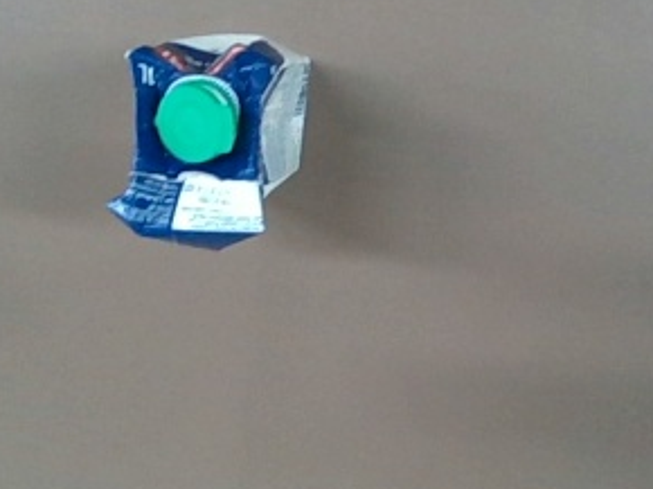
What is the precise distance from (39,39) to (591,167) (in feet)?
1.136

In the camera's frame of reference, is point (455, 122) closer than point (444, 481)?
Yes

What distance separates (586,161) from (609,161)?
14 millimetres

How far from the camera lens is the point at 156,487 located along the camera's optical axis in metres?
0.598

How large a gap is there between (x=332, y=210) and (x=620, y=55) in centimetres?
19.8

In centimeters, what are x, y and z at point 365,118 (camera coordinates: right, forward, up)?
(2.4, 53.1, 7.7)

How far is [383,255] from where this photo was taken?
55.2 cm

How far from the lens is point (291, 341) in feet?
1.865

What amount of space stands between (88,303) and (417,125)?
0.786 feet

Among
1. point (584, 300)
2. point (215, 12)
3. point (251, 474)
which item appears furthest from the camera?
point (251, 474)

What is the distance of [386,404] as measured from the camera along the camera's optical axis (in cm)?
57.6

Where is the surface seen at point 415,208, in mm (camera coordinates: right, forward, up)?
(56, 544, 23)

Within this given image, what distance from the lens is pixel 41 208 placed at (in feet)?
1.818

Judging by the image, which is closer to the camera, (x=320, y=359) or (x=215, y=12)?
(x=215, y=12)

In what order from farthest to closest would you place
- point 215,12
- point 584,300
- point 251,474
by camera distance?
point 251,474 → point 584,300 → point 215,12

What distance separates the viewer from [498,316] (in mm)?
558

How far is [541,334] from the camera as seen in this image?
0.560 metres

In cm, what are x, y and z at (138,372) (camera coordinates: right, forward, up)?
(-12.3, 57.8, -8.4)

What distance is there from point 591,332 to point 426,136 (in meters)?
0.166

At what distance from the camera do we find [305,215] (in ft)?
1.797

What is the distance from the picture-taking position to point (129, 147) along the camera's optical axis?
54.2 centimetres

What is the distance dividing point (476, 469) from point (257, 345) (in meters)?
0.168

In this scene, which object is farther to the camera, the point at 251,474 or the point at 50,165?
the point at 251,474
